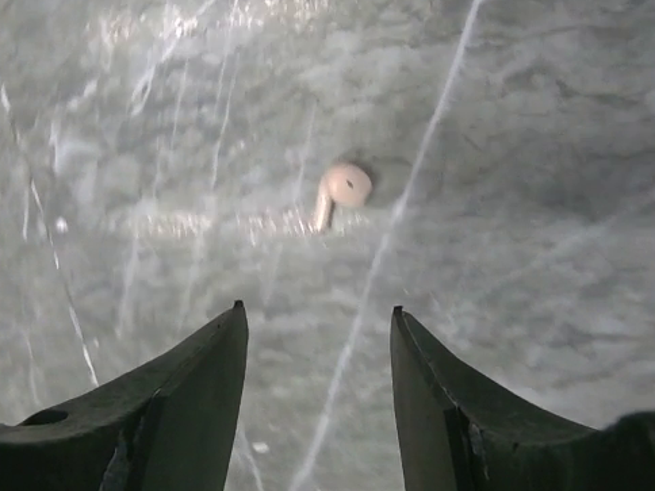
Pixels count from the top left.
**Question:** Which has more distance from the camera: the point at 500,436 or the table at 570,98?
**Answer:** The table at 570,98, I'd say.

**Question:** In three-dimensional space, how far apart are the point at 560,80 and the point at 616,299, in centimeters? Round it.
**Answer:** My estimate is 9 cm.

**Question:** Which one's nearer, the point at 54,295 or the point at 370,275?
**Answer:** It's the point at 370,275.

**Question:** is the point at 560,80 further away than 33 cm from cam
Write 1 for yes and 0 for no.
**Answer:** 0

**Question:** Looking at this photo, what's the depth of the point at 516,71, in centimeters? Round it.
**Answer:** About 18 cm.

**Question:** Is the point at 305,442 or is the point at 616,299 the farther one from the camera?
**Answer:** the point at 305,442

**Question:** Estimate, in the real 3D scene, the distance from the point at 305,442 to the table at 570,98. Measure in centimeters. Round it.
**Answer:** Close to 19 cm.

